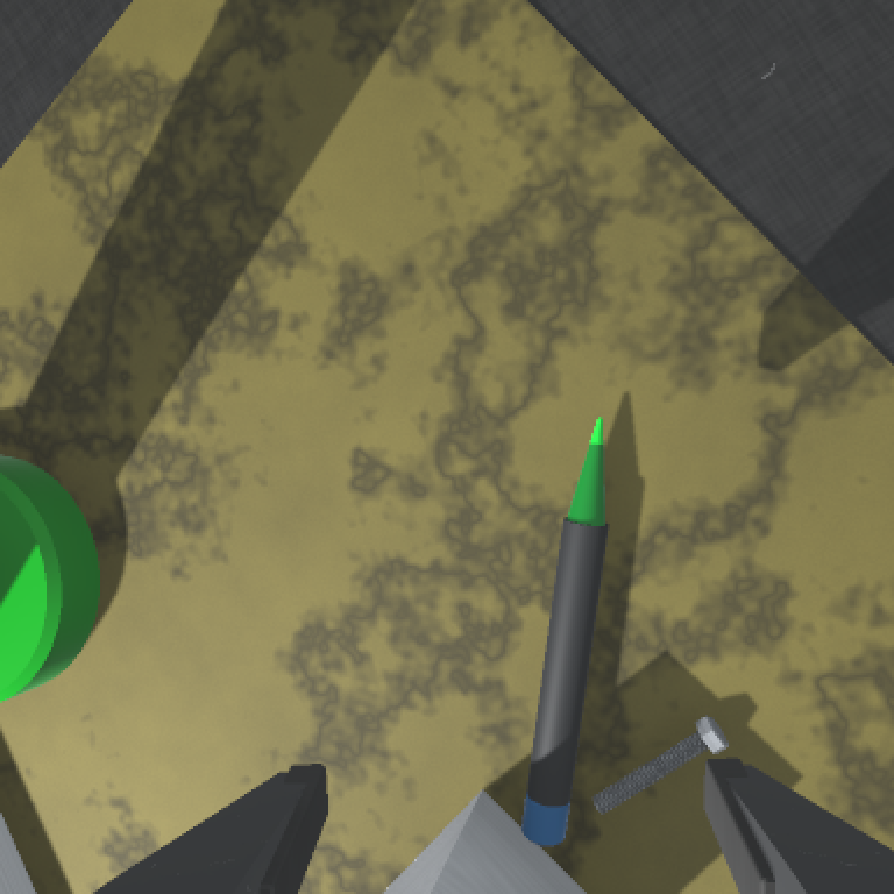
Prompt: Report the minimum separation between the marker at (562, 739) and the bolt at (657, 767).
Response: 0.007 metres

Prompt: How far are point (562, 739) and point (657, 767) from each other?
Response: 0.030 metres

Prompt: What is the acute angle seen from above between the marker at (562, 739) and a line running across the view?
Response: 83 degrees

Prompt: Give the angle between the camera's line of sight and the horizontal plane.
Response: 72 degrees

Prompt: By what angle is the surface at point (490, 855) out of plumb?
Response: 0 degrees

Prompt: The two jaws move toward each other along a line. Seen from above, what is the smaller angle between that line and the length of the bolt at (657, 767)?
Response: 36 degrees

